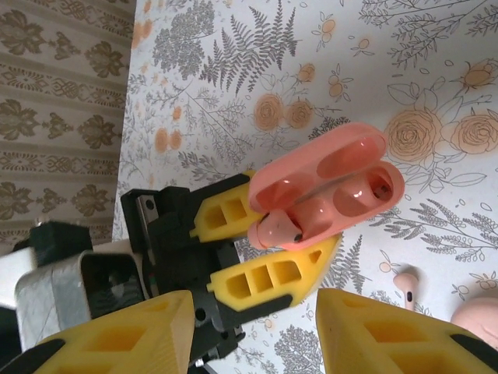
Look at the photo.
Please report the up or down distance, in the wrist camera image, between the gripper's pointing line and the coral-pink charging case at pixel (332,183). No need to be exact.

0.02 metres up

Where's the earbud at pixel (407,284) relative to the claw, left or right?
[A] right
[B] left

[A]

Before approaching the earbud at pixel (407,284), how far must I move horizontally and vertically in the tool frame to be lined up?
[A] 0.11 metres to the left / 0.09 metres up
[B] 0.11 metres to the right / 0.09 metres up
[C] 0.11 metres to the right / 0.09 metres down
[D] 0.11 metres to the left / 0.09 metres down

[C]

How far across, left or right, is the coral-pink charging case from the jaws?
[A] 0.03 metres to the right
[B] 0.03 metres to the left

[A]

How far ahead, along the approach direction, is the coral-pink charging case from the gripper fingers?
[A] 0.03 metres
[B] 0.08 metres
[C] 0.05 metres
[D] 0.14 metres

[C]

